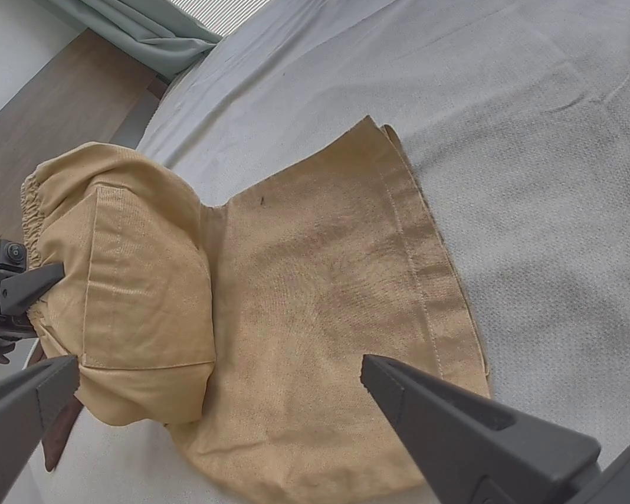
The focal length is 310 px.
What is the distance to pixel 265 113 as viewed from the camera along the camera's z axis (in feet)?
1.39

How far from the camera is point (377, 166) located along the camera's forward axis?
9.03 inches

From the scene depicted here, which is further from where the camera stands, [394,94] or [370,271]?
[394,94]

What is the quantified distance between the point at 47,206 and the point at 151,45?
3.823 feet

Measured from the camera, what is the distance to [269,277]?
0.877 feet

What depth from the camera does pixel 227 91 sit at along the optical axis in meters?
0.58

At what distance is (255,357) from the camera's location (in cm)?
23.8

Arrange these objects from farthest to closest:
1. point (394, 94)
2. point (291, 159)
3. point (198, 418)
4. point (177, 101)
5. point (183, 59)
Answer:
point (183, 59) → point (177, 101) → point (291, 159) → point (394, 94) → point (198, 418)

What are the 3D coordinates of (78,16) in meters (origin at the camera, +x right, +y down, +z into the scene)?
(-0.876, -0.929, 0.731)

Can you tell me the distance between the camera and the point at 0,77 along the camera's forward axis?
1.896 feet

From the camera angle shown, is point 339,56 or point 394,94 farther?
point 339,56

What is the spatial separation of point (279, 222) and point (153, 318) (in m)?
0.14

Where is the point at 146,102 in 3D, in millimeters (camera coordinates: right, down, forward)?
(-702, -646, 1077)

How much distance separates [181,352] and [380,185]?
19.2 centimetres

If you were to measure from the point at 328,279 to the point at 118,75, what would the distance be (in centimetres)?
131.0

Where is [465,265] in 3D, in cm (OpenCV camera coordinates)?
(8.9, 0.9, 18.1)

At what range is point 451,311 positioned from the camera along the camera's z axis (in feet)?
0.58

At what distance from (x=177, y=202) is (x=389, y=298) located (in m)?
0.17

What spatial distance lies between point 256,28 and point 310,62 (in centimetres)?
51.7

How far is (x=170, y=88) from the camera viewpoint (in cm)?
105.4

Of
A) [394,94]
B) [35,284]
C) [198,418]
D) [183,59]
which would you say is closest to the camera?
[35,284]

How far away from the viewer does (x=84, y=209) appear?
16.5 centimetres

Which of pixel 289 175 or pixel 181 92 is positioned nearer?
pixel 289 175
